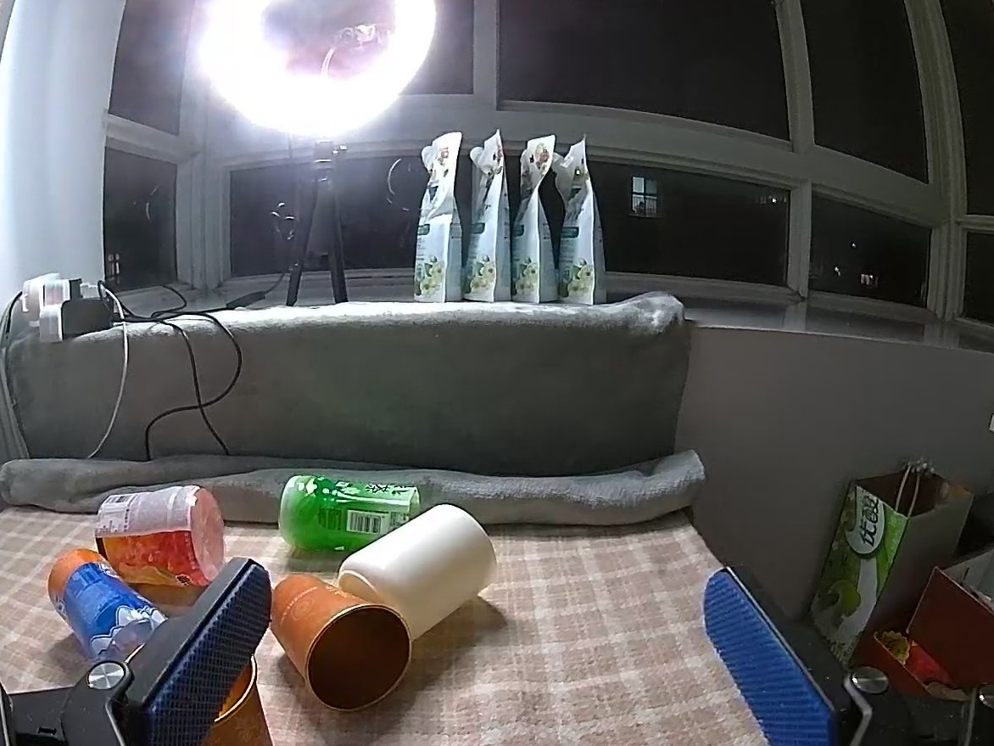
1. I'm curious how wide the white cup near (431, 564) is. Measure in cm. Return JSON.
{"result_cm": 6.9}
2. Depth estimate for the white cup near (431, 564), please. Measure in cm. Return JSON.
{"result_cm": 33.6}
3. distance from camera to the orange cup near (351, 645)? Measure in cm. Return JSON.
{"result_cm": 31.5}
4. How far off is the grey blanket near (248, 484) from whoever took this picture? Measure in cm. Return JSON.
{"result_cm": 48.5}
